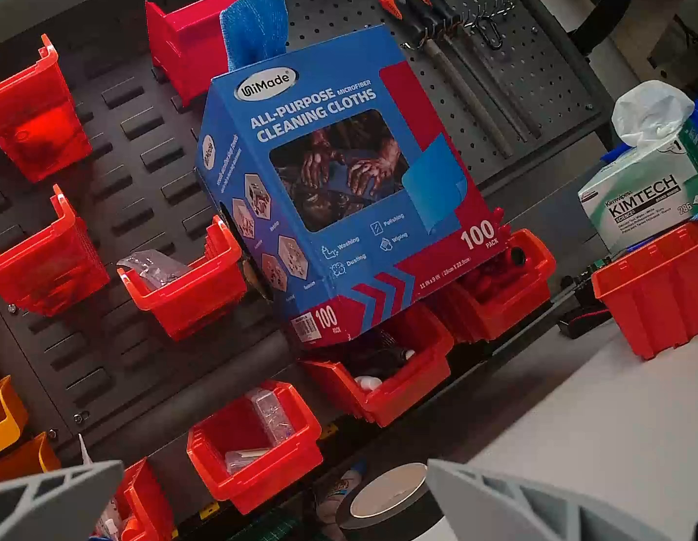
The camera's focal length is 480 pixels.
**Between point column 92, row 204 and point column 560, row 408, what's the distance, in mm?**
The vector from point column 92, row 204 to point column 560, row 408 has a length of 553 millimeters.

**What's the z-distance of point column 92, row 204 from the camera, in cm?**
Measured from the camera, point column 92, row 204 is 54.2 centimeters away.

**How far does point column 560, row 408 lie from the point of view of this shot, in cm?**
The camera is separated from point column 560, row 408 by 43.6 centimeters.

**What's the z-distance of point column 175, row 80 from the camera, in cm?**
The camera is separated from point column 175, row 80 by 57.4 centimeters.

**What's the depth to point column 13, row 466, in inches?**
In camera coordinates, point column 13, row 466 has a depth of 16.7 inches.

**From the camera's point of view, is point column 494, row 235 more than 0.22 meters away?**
Yes

